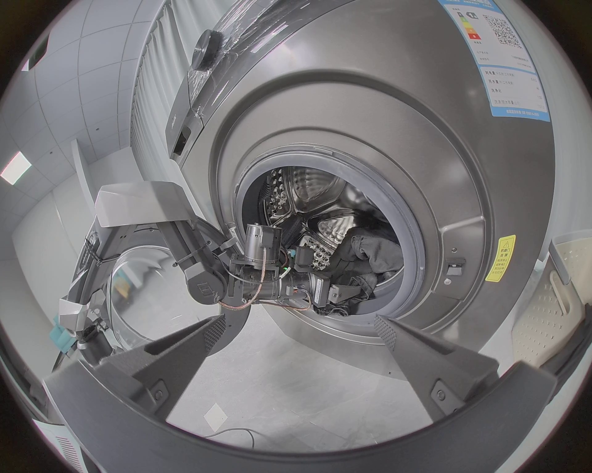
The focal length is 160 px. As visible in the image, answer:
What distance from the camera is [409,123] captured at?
3.45 inches

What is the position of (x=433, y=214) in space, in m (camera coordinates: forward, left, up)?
(0.115, -0.123, 0.019)

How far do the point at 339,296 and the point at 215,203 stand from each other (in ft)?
1.016

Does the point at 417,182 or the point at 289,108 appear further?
the point at 289,108

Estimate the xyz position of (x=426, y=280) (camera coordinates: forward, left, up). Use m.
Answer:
(0.147, -0.149, -0.051)

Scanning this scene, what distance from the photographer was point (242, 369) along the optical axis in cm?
52.7

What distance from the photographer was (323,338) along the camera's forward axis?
39.3cm

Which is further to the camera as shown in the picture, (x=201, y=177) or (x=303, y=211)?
(x=303, y=211)

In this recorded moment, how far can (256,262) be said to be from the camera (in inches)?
8.65

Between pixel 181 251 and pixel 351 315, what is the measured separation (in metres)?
0.302

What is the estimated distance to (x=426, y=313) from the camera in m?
0.165

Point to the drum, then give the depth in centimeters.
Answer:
(369,253), 30.5 centimeters

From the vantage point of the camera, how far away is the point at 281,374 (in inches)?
18.62

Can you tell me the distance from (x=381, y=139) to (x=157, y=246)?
41.2 centimetres

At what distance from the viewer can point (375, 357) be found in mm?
303

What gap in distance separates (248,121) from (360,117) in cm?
13.4

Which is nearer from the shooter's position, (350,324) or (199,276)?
(199,276)

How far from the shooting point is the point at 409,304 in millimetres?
176
